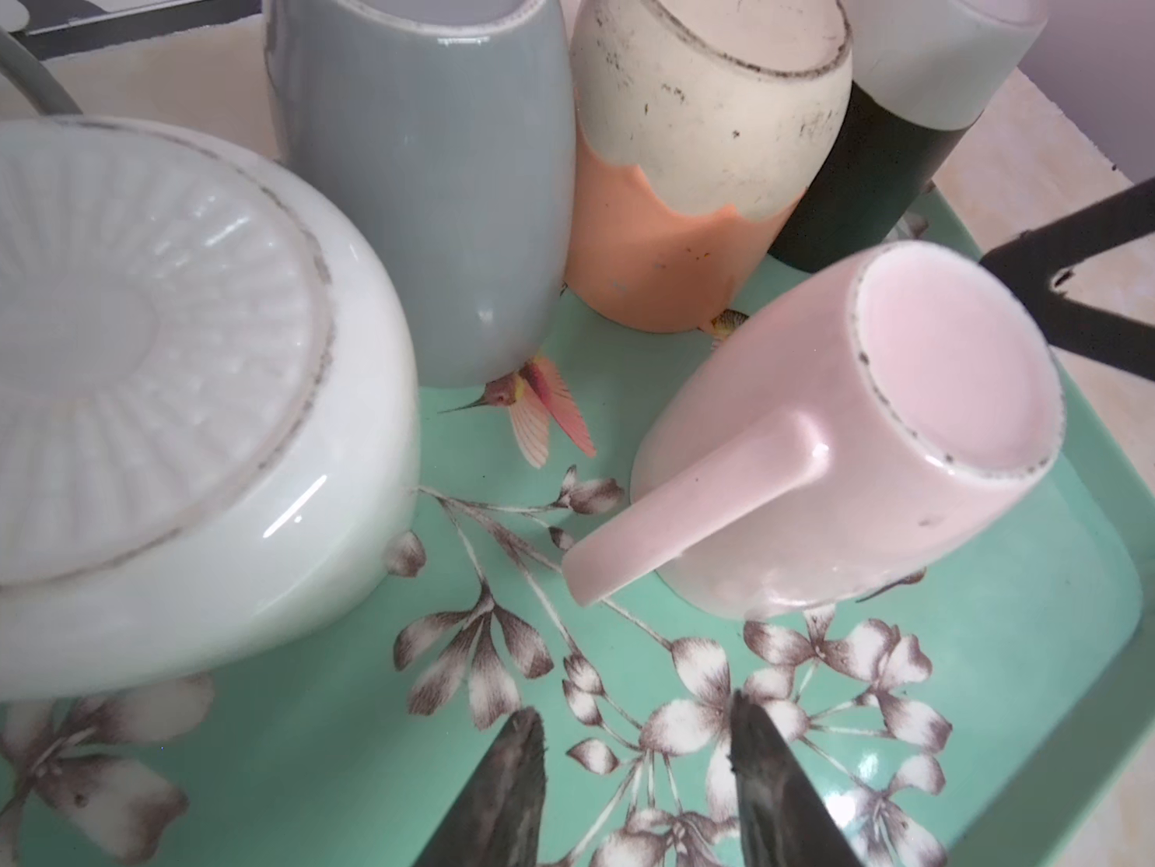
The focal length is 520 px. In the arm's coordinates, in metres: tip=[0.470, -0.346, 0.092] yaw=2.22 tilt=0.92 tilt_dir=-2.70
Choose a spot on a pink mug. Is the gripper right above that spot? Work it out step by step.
Pink mug: pixel (865, 426)
Where the gripper would land: (570, 726)
Gap right in the picture ~ 0.038 m
Gap up in the picture ~ 0.052 m
Picture right, in the arm's axes = (cos(yaw), sin(yaw)) = (cos(2.22), sin(2.22)) = (-0.605, 0.797)
Picture up, in the arm's axes = (-sin(yaw), cos(yaw)) = (-0.797, -0.605)
Move = gap right * picture right + gap up * picture up = 0.038 * (-0.605, 0.797) + 0.052 * (-0.797, -0.605) = (-0.064, -0.001) m
Goal = tip + move = (0.470, -0.346) + (-0.064, -0.001) = (0.406, -0.347) m
Length of the move = sqrt((-0.064)**2 + (-0.001)**2) = 0.064 m
Lined up (within 0.02 m)? 0.064 >= 0.02, so no
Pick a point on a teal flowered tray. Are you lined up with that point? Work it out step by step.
Teal flowered tray: pixel (237, 799)
Where the gripper would land: (570, 726)
Gap right in the picture ~ -0.084 m
Gap up in the picture ~ -0.014 m
Picture right, in the arm's axes = (cos(yaw), sin(yaw)) = (cos(2.22), sin(2.22)) = (-0.605, 0.797)
Picture up, in the arm's axes = (-sin(yaw), cos(yaw)) = (-0.797, -0.605)
Move = gap right * picture right + gap up * picture up = -0.084 * (-0.605, 0.797) + (-0.014) * (-0.797, -0.605) = (0.062, -0.058) m
Goal = tip + move = (0.470, -0.346) + (0.062, -0.058) = (0.532, -0.404) m
Length of the move = sqrt(0.062**2 + (-0.058)**2) = 0.085 m
Lined up (within 0.02 m)? 0.085 >= 0.02, so no
